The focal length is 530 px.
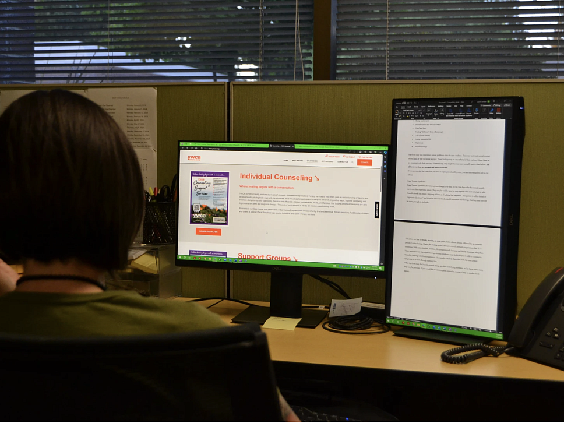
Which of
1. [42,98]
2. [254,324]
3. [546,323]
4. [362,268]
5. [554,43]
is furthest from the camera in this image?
[554,43]

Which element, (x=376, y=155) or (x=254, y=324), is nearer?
(x=254, y=324)

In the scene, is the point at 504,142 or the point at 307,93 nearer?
the point at 504,142

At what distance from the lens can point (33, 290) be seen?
2.21ft

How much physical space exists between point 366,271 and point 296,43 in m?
1.65

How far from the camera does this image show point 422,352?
1.14m

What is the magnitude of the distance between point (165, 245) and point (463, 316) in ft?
2.73

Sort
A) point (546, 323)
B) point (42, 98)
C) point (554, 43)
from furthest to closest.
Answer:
point (554, 43), point (546, 323), point (42, 98)

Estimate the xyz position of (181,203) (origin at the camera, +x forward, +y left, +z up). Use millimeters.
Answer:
(1437, 273, 21)

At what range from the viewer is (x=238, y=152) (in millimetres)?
1397

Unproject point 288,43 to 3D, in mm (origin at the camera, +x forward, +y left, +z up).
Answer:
(2678, -30, 846)

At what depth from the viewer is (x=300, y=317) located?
55.2 inches

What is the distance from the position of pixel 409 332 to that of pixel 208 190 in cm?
63

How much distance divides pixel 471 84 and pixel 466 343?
2.30 feet

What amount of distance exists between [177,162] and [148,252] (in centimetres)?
28

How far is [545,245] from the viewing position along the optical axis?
56.3 inches

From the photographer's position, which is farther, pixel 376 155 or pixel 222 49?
pixel 222 49

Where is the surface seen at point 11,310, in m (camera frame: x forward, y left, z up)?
(0.62, 0.32, -0.12)

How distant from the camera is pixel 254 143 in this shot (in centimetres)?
138

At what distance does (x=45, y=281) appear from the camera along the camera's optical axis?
2.21ft

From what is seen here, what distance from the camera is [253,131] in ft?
5.15

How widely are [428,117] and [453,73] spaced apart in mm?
1485

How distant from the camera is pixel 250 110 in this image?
5.14 feet
